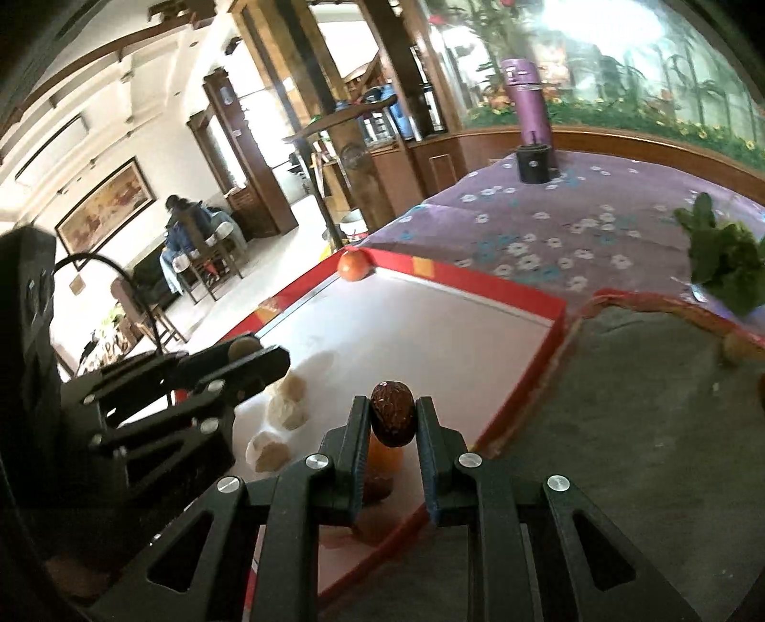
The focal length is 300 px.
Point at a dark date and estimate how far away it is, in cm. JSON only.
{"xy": [392, 413], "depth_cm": 11.1}
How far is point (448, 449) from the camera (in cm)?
8.4
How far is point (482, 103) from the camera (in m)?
1.028
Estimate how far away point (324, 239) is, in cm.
262.1
